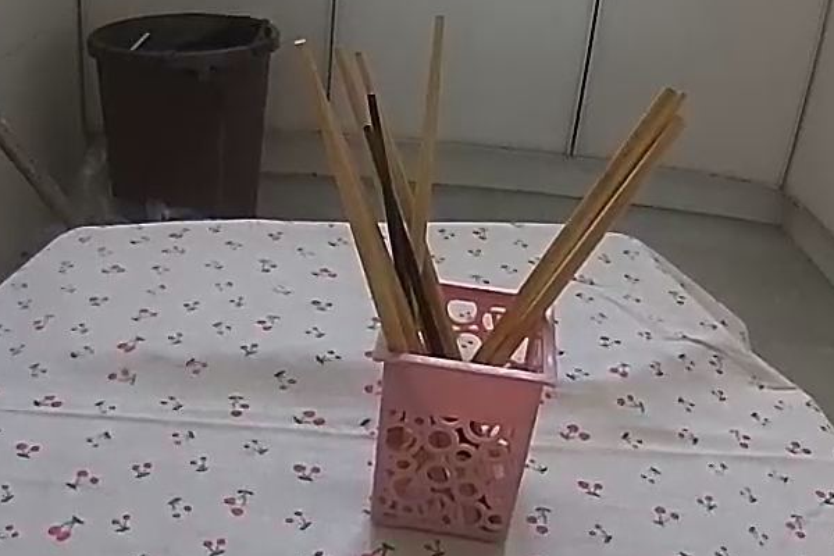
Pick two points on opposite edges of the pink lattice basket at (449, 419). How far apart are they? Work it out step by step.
True size: about 12.1 cm
Edge pixels: (441, 532), (478, 286)
Size in pixels = sqrt((478 - 441)^2 + (532 - 286)^2) = 249 px
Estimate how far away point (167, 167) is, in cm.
107.4
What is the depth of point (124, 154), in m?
1.086
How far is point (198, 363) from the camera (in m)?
0.509
